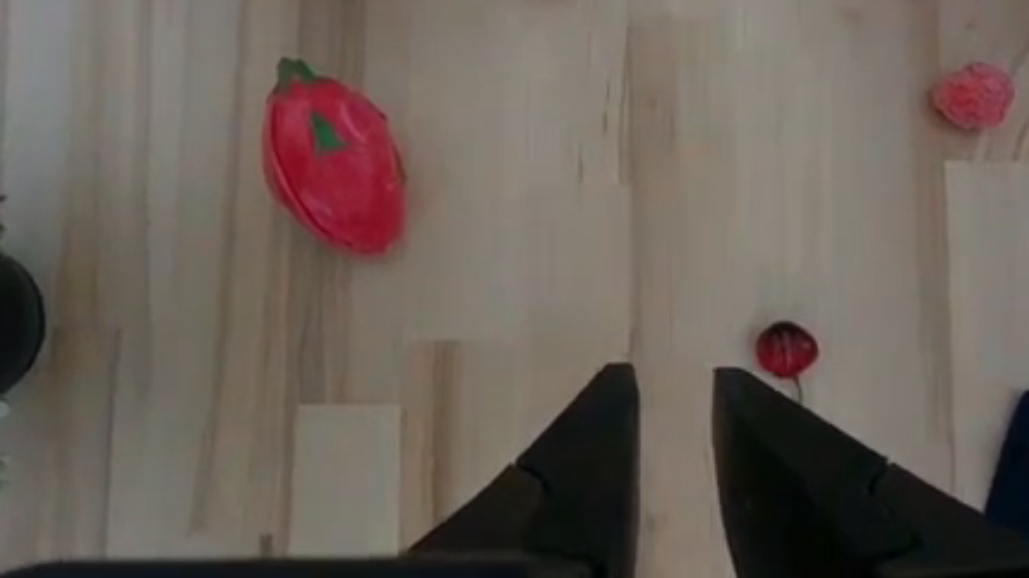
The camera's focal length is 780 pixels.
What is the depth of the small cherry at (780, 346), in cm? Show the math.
Physical size ~ 2.4 cm
Endpoints: (761, 331), (808, 369)
Apparent size = sqrt((808 - 761)**2 + (369 - 331)**2) = 60 px
Depth = focal length * physical size / apparent size = 780 * 2.4 / 60 = 31.2 cm
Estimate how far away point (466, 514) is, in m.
0.07
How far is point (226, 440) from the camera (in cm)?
30.9
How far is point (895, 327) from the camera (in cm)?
33.3
